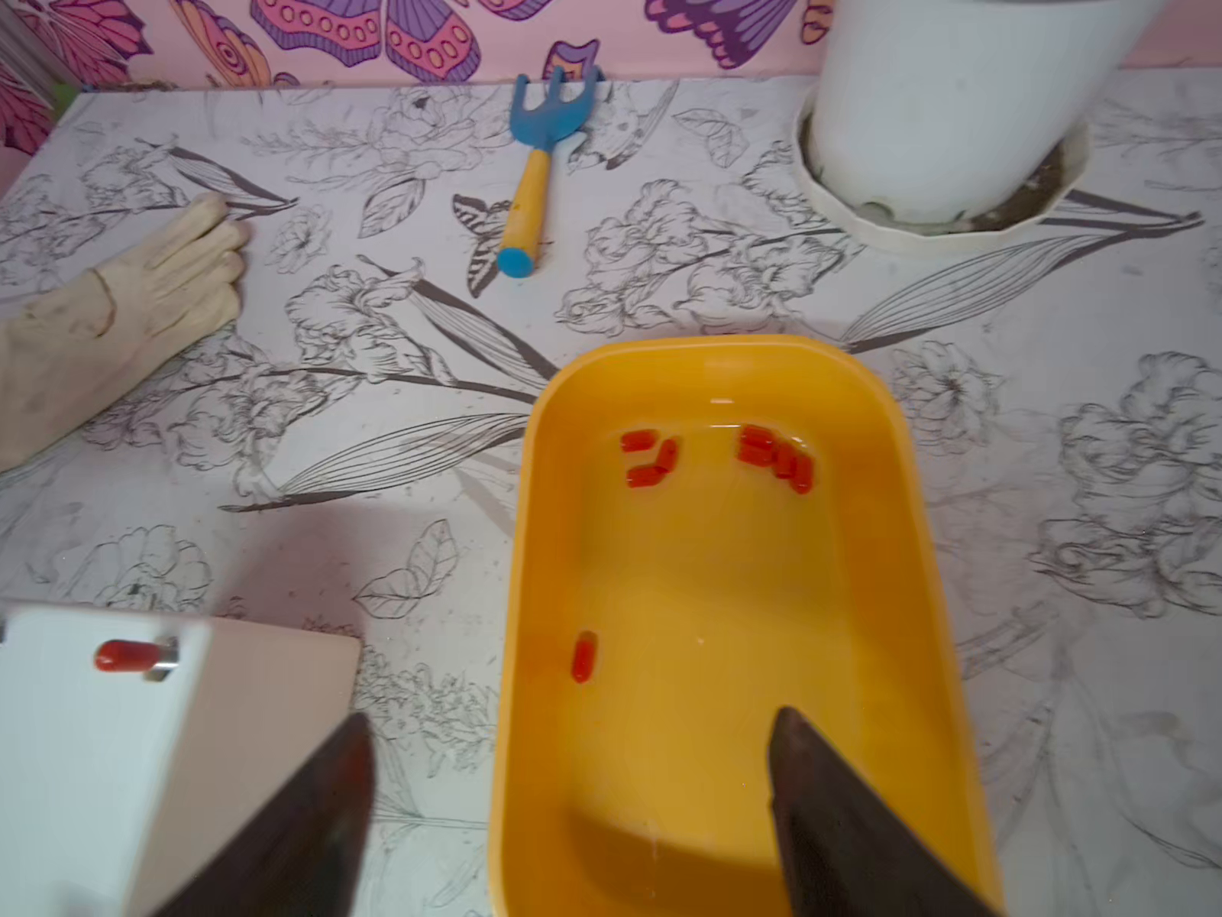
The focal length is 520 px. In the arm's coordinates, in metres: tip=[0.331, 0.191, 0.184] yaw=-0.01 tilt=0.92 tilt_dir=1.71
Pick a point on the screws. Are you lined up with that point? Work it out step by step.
Screws: at (130, 658)
Going straight down, the gripper lands at: (638, 726)
Gap right in the image ≈ -0.156 m
Gap up in the image ≈ 0.018 m
Image right, in the arm's axes = (cos(yaw), sin(yaw)) = (cos(-0.01), sin(-0.01)) = (1.000, -0.010)
Image up, in the arm's axes = (-sin(yaw), cos(yaw)) = (0.010, 1.000)
Move = gap right × image right + gap up × image up = -0.156 × (1.000, -0.010) + 0.018 × (0.010, 1.000) = (-0.156, 0.020) m
Goal = tip + move = (0.331, 0.191) + (-0.156, 0.020) = (0.175, 0.211) m
Distance to move = √((-0.156)² + 0.020²) = 0.157 m
Lined up (within 0.02 m)? 0.157 ≥ 0.02, so no
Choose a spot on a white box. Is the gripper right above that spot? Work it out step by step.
White box: at (47, 754)
Going straight down, the gripper lands at: (638, 726)
Gap right in the image ≈ -0.195 m
Gap up in the image ≈ -0.009 m
Image right, in the arm's axes = (cos(yaw), sin(yaw)) = (cos(-0.01), sin(-0.01)) = (1.000, -0.010)
Image up, in the arm's axes = (-sin(yaw), cos(yaw)) = (0.010, 1.000)
Move = gap right × image right + gap up × image up = -0.195 × (1.000, -0.010) + (-0.009) × (0.010, 1.000) = (-0.195, -0.007) m
Goal = tip + move = (0.331, 0.191) + (-0.195, -0.007) = (0.136, 0.184) m
Distance to move = √((-0.195)² + (-0.007)²) = 0.195 m
Lined up (within 0.02 m)? 0.195 ≥ 0.02, so no
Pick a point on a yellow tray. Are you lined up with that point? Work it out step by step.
Yellow tray: at (706, 346)
Going straight down, the gripper lands at: (638, 726)
Gap right in the image ≈ 0.044 m
Gap up in the image ≈ 0.151 m
Image right, in the arm's axes = (cos(yaw), sin(yaw)) = (cos(-0.01), sin(-0.01)) = (1.000, -0.010)
Image up, in the arm's axes = (-sin(yaw), cos(yaw)) = (0.010, 1.000)
Move = gap right × image right + gap up × image up = 0.044 × (1.000, -0.010) + 0.151 × (0.010, 1.000) = (0.046, 0.151) m
Goal = tip + move = (0.331, 0.191) + (0.046, 0.151) = (0.377, 0.342) m
Distance to move = √(0.046² + 0.151²) = 0.158 m
Lined up (within 0.02 m)? 0.158 ≥ 0.02, so no
